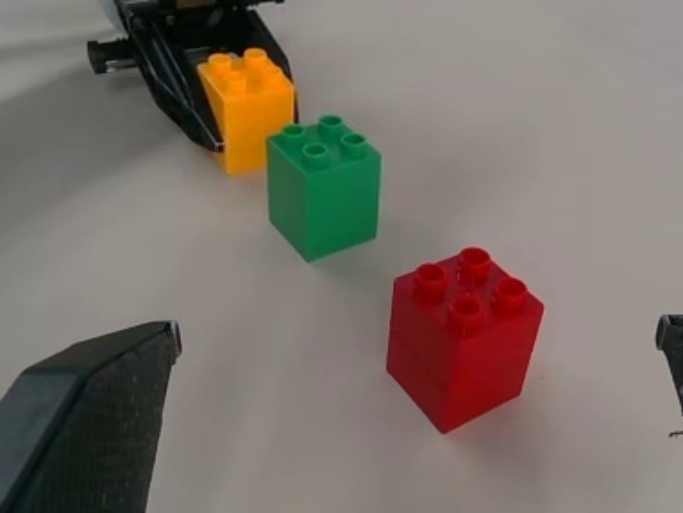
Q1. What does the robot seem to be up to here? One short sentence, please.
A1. Robot grippers seem to be handling colourful toy blocks on a table.

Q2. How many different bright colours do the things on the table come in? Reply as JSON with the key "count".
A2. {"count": 3}

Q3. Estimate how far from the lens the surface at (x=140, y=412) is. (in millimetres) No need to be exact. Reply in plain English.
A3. The surface at (x=140, y=412) sits about 89 millimeters away.

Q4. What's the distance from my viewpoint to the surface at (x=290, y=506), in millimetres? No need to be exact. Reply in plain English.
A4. Its depth is about 193 millimeters.

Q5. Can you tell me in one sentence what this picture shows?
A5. A red, a green and a yellow-orange studded toy block sit on a pale surface, with a black gripper around the yellow-orange one and dark gripper fingers at the left and right edges.

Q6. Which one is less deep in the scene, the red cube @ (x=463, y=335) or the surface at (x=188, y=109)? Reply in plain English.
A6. The red cube @ (x=463, y=335) is in front.

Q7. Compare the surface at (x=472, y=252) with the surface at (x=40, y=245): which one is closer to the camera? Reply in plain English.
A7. The nearer one is the surface at (x=472, y=252).

